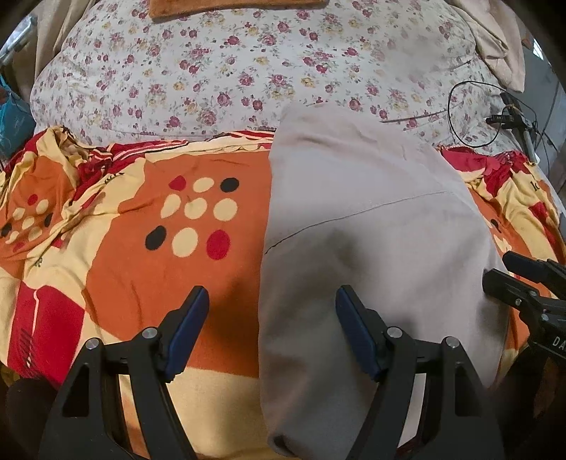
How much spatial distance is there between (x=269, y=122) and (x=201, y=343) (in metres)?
0.376

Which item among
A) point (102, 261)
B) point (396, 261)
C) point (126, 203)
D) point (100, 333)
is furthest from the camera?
point (126, 203)

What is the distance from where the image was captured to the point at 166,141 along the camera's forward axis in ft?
1.269

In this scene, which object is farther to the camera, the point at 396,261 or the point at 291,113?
the point at 291,113

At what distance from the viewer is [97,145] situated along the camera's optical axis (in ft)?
1.207

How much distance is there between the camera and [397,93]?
34.5 cm

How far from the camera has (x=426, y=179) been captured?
0.161 meters

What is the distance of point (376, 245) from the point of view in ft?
0.412

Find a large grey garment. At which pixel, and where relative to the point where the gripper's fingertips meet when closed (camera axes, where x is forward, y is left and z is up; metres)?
(371,230), offset (0.001, -0.065, 0.036)

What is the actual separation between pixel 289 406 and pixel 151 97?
516 mm

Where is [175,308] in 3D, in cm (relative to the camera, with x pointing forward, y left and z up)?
(16.8, 8.4, -6.6)

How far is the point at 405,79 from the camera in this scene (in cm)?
33.6

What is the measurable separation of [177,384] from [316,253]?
15.0cm

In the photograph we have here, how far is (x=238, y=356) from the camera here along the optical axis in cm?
14.9

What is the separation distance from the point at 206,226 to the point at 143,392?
193 millimetres

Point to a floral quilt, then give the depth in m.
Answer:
(226,71), 0.333 m

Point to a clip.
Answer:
(502,120)

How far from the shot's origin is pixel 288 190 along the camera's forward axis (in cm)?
17.1

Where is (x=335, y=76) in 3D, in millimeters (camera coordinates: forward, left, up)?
(338, -125, 307)

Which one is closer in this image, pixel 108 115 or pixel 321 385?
pixel 321 385
